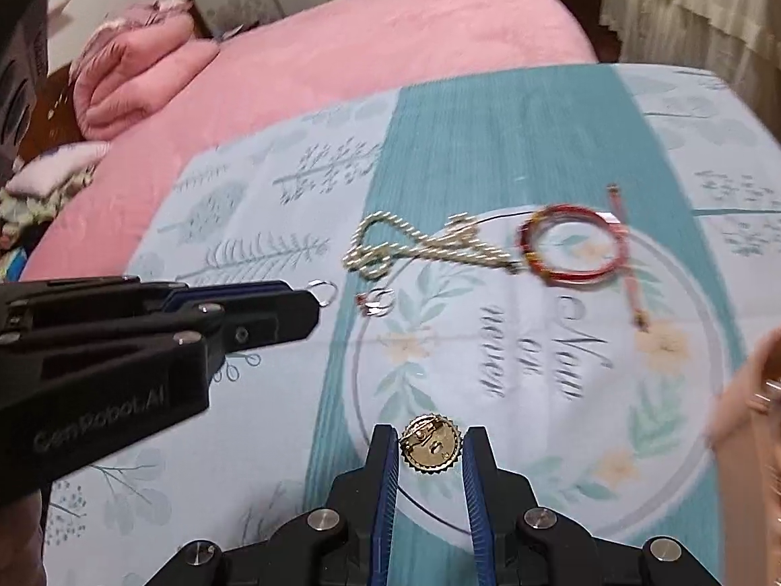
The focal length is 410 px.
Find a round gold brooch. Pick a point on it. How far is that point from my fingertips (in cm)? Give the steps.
Where the fingertips would meet: at (430, 455), depth ≈ 12.9 cm
Round gold brooch: at (431, 450), depth ≈ 12.6 cm
Forward = object depth - fingertip depth = 12.6 - 12.9 = -0.3 cm
Right of the fingertips ≈ 0.1 cm
Down from the fingertips ≈ -0.2 cm
Total distance = √(forward² + right² + down²) = √((-0.3)² + 0.1² + (-0.2)²) = 0.4 cm
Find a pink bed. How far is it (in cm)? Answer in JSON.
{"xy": [376, 31], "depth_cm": 91.1}
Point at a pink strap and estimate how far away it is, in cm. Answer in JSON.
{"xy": [629, 254], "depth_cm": 22.1}
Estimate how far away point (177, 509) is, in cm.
20.8
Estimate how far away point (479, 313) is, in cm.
22.5
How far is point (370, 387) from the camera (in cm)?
21.8
